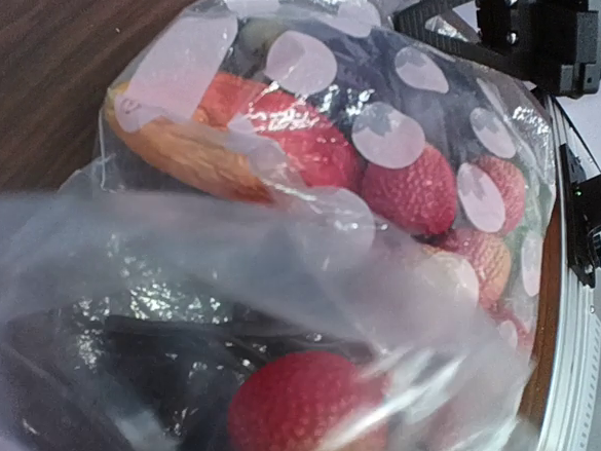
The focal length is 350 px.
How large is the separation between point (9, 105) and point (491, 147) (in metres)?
0.212

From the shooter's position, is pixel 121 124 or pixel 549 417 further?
pixel 549 417

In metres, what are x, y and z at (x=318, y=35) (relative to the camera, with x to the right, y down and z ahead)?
(0.007, -0.066, 0.108)

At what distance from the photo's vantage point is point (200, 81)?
0.098 m

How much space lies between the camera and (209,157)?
9.1cm

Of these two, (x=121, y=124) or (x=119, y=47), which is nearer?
(x=121, y=124)

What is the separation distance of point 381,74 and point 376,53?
0.034ft

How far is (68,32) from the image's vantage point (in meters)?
0.138

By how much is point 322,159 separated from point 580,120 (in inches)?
23.59

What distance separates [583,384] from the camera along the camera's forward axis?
0.808 feet

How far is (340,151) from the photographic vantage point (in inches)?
3.95

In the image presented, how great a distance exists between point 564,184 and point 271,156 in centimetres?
41.9

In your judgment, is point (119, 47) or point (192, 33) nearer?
point (192, 33)

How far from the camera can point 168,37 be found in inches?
4.00

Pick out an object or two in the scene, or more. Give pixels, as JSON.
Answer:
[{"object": "red berry", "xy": [305, 408]}]

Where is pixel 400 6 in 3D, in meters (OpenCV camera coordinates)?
(0.054, -0.118, 0.156)

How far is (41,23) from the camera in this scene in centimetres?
13.2

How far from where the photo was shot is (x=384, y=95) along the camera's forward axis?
0.111 meters
